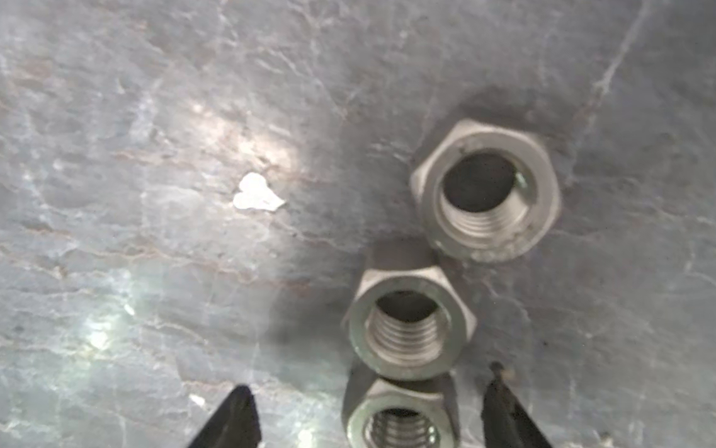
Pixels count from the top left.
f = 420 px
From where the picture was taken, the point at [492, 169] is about 83 mm away.
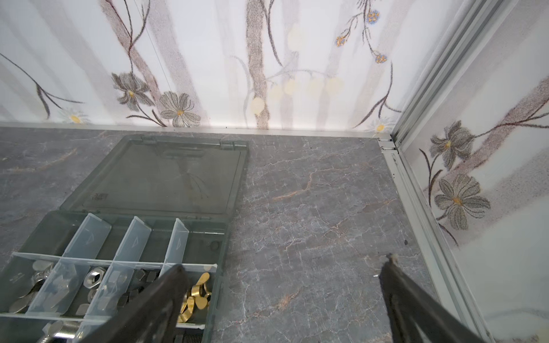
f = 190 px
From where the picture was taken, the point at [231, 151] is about 470 mm away.
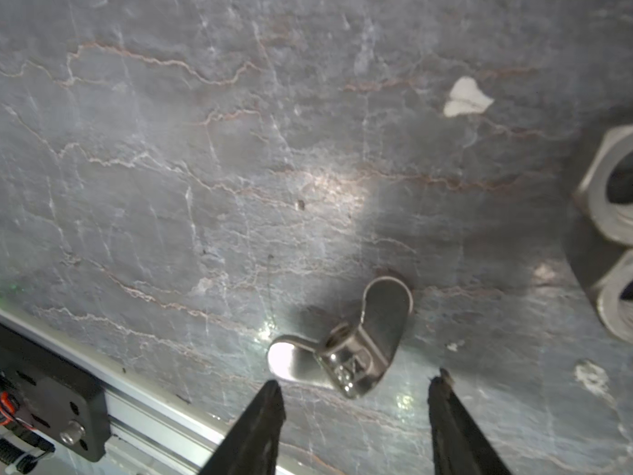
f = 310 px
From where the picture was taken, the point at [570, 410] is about 90 mm away.
